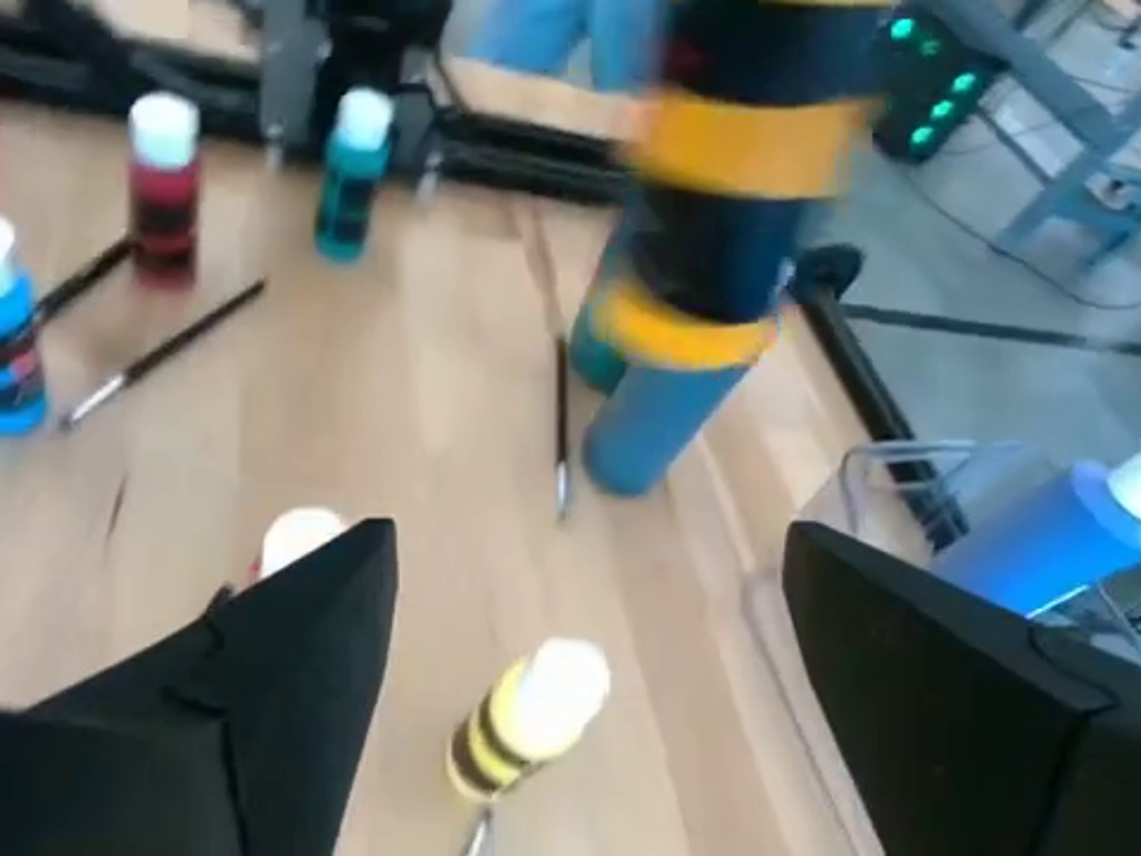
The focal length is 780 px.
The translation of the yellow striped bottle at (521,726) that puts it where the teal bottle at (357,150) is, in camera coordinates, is 9 cm left, 25 cm up and 17 cm forward.
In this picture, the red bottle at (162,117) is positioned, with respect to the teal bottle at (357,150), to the left.
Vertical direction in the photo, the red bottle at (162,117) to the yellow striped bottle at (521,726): down.
